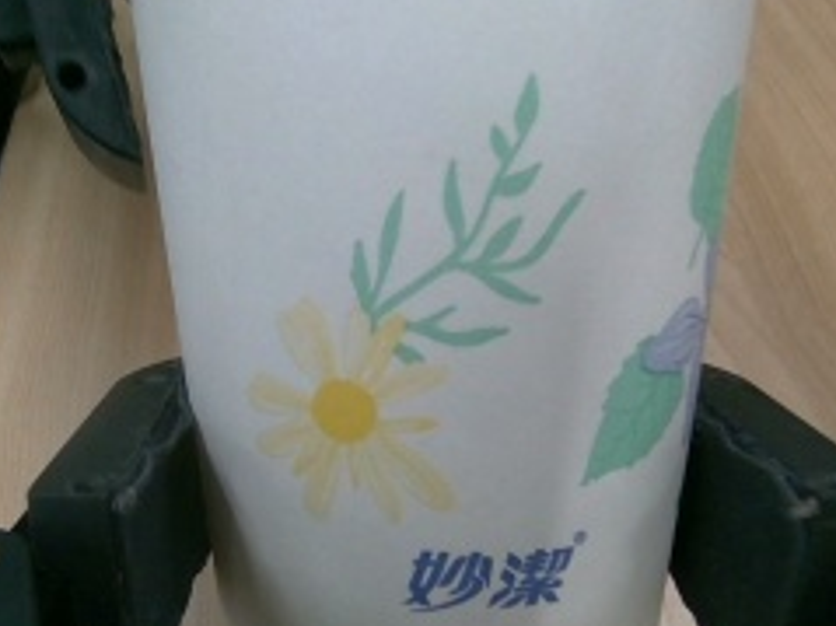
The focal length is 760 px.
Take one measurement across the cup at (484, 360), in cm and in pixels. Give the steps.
Real size ~ 4.9 cm
Opposite edges: (187, 360), (697, 360)
Size in pixels = 697 - 187 = 510 px
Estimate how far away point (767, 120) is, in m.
0.27
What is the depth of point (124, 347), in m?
0.25
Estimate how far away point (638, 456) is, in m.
0.07
